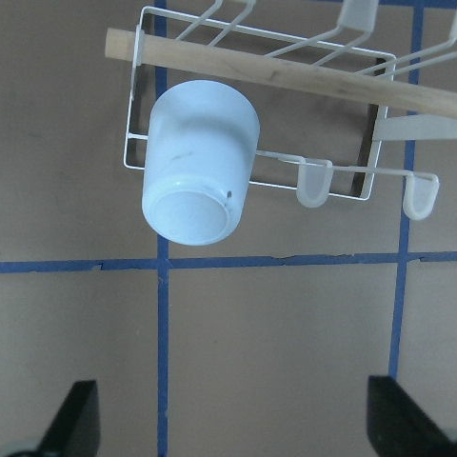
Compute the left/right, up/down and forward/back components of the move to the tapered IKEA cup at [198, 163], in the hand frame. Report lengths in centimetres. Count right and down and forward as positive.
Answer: [-1.2, -8.7, 9.1]
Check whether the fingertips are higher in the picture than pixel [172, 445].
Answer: yes
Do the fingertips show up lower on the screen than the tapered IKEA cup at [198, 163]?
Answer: yes
